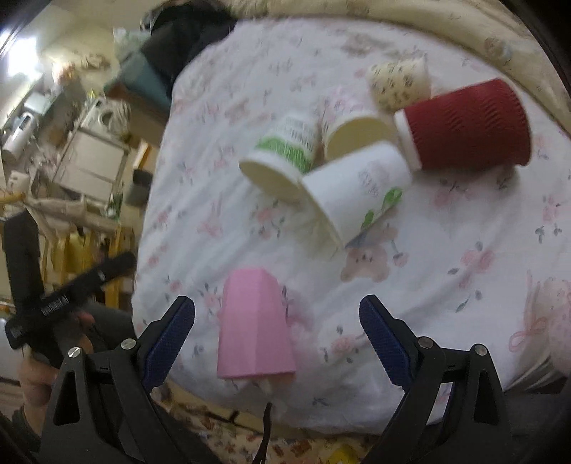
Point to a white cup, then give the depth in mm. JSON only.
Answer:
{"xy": [357, 189], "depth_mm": 145}

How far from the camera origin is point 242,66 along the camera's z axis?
14.61 inches

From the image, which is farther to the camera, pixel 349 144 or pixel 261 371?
pixel 349 144

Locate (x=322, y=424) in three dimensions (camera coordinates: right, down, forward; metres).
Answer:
(0.045, 0.185, 0.156)

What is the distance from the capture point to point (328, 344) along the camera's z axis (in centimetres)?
16.3

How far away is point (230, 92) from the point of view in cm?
36.3

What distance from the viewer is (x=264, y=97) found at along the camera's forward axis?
0.312m

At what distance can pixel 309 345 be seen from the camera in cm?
17.5

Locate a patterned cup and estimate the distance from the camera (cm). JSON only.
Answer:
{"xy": [400, 84], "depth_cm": 15.6}

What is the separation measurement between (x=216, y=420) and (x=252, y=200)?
37.9 centimetres

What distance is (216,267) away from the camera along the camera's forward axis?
26.1cm

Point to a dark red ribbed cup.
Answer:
(468, 125)

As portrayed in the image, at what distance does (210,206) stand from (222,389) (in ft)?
0.781

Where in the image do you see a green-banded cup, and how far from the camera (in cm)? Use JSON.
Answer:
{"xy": [282, 157], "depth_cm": 18.8}

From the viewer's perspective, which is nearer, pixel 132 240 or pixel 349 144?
pixel 349 144

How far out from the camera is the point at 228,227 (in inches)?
10.67

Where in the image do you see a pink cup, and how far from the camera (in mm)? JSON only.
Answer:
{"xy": [255, 330], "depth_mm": 154}

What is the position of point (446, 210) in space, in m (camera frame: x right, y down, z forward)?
(0.152, -0.025, 0.153)

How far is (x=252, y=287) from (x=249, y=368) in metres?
0.068

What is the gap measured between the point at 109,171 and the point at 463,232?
2.841m

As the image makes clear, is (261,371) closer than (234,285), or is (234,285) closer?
(261,371)

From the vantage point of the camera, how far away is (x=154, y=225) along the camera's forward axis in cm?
33.5
